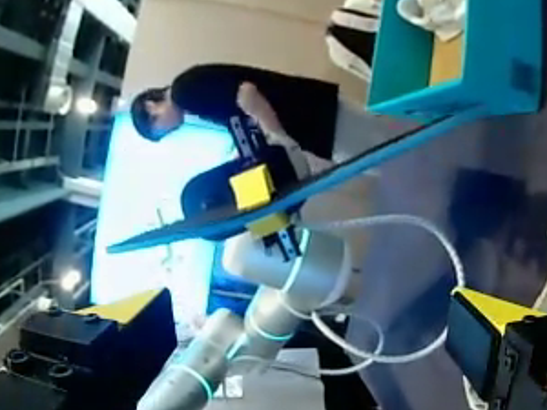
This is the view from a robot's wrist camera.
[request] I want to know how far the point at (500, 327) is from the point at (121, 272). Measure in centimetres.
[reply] 204.7
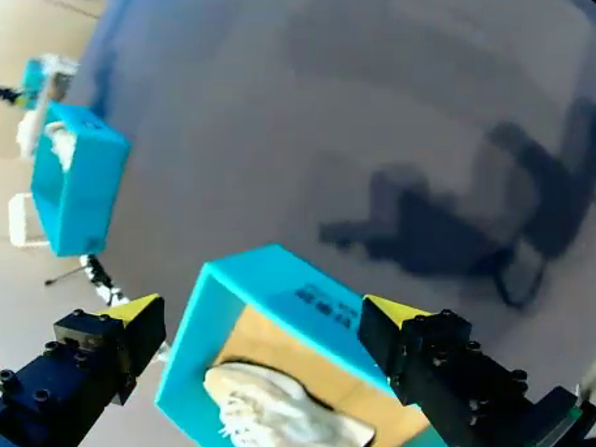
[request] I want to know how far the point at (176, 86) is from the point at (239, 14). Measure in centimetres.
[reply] 18.5
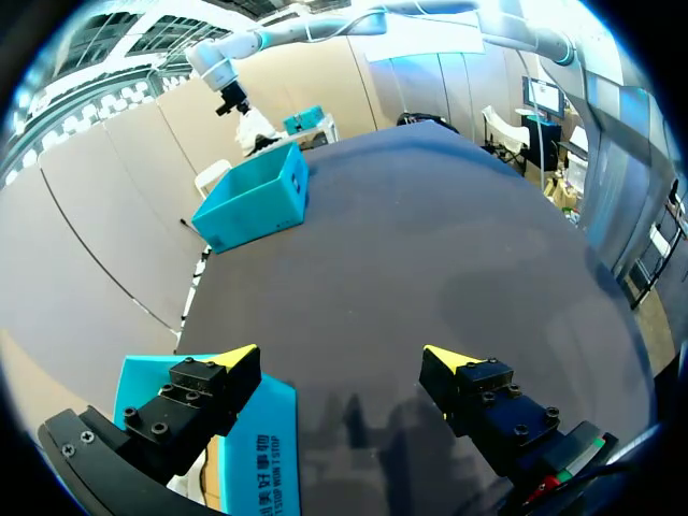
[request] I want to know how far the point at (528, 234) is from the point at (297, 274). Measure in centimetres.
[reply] 48.9
